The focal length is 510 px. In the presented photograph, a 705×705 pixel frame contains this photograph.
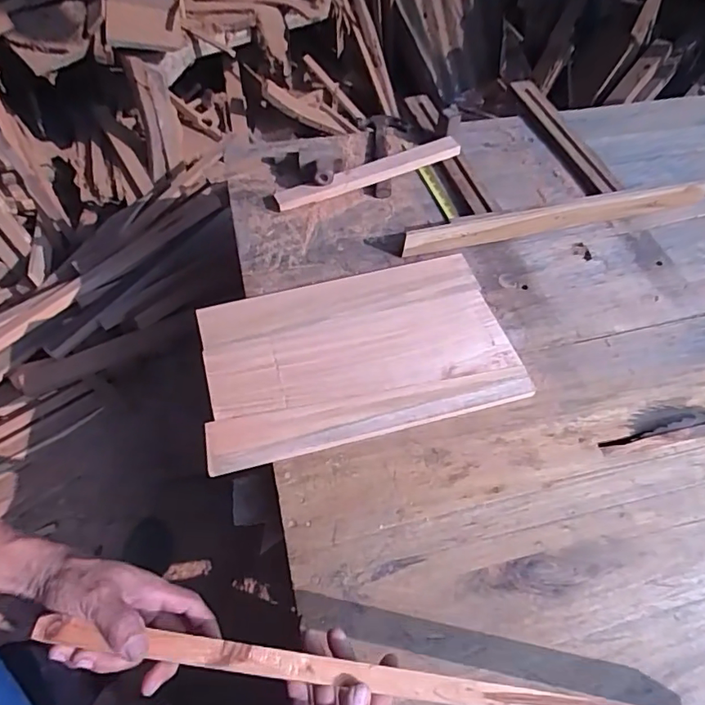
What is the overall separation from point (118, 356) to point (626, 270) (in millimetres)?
1273

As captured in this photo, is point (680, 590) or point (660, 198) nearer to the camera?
point (680, 590)

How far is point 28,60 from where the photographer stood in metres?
1.681

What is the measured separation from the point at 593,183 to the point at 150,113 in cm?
158.4

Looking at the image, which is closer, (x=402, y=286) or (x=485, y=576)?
(x=485, y=576)

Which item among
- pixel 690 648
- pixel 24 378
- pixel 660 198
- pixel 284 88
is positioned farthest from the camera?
pixel 284 88

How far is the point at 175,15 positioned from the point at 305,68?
743mm

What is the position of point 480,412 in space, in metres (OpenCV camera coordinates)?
(0.186, 0.089, 0.742)

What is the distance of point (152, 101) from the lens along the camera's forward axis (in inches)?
74.25

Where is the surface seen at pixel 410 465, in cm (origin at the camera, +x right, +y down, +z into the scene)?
(8.0, 15.7, 70.0)

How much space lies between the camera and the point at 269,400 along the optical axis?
730 millimetres

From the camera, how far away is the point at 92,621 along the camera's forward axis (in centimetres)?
38.2

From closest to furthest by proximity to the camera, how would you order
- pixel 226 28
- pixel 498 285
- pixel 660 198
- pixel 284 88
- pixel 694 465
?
pixel 694 465 < pixel 498 285 < pixel 660 198 < pixel 226 28 < pixel 284 88

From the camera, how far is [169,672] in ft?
1.385

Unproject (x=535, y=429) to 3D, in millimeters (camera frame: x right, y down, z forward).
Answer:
(265, 113, 740)

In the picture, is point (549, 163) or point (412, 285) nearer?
point (412, 285)

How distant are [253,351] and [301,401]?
4.80 inches

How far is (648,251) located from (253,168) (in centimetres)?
83.0

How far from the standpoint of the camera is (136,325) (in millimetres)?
1445

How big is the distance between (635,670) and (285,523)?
436 mm

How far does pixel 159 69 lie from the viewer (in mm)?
1823

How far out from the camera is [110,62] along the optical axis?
1697 mm

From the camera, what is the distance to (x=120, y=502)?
135.9 centimetres
